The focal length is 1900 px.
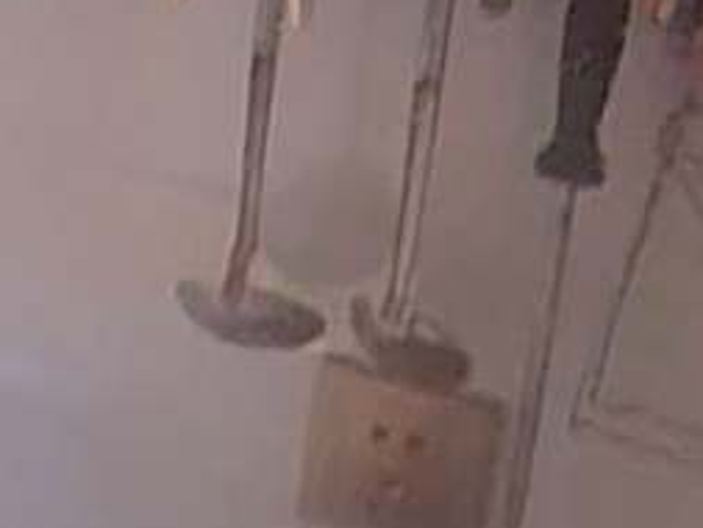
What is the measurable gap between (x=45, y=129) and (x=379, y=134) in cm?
20.4

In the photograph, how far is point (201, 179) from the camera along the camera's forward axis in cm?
91.8

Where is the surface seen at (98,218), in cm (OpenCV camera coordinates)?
(-13.0, -2.4, 97.0)

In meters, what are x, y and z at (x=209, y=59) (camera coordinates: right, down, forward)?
(-0.065, -0.094, 0.869)

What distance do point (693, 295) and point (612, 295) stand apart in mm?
32

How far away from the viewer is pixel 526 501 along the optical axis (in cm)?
83.5

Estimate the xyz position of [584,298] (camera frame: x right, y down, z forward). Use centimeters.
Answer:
(9.4, 1.4, 77.3)

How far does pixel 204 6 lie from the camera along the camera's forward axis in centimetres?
84.5

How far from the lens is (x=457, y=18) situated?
0.772m

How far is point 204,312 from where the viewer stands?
0.829 m

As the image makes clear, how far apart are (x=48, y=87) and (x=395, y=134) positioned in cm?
20.0

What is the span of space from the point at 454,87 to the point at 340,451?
0.649 feet

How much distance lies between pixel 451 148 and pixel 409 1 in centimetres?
8.4

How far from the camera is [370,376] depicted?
2.827 feet

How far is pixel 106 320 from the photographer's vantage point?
1.004 metres

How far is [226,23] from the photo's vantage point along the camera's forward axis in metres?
0.847

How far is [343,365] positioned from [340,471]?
6.3 centimetres

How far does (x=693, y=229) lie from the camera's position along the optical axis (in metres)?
0.737
